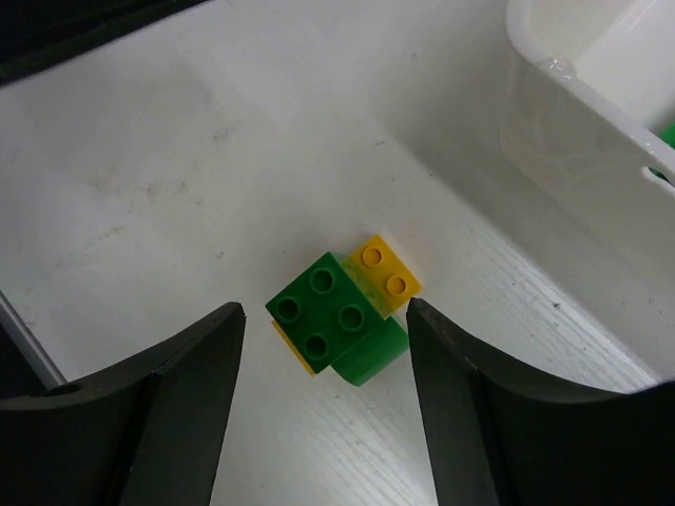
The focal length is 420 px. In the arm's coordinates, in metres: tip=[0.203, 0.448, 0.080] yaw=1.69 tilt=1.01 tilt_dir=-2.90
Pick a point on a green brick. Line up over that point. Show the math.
Green brick: at (322, 310)
Where the gripper would land: (325, 309)
Offset right in the image ~ 0.000 m
Offset up in the image ~ 0.000 m
Image right, in the arm's axes = (cos(yaw), sin(yaw)) = (cos(1.69), sin(1.69)) = (-0.119, 0.993)
Image up, in the arm's axes = (-sin(yaw), cos(yaw)) = (-0.993, -0.119)
Move = offset right * image right + offset up * image up = 0.000 * (-0.119, 0.993) + 0.000 * (-0.993, -0.119) = (0.000, 0.000) m
Goal = tip + move = (0.203, 0.448) + (0.000, 0.000) = (0.203, 0.448) m
Distance to move = sqrt(0.000**2 + 0.000**2) = 0.000 m
Lined up before moving (within 0.02 m)? 0.000 < 0.02, so yes
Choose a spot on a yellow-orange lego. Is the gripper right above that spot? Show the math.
Yellow-orange lego: at (375, 258)
Where the gripper would land: (325, 309)
Offset right in the image ~ 0.015 m
Offset up in the image ~ 0.022 m
Image right, in the arm's axes = (cos(yaw), sin(yaw)) = (cos(1.69), sin(1.69)) = (-0.119, 0.993)
Image up, in the arm's axes = (-sin(yaw), cos(yaw)) = (-0.993, -0.119)
Move = offset right * image right + offset up * image up = 0.015 * (-0.119, 0.993) + 0.022 * (-0.993, -0.119) = (-0.024, 0.012) m
Goal = tip + move = (0.203, 0.448) + (-0.024, 0.012) = (0.179, 0.460) m
Distance to move = sqrt((-0.024)**2 + 0.012**2) = 0.027 m
Lined up (within 0.02 m)? 0.027 >= 0.02, so no
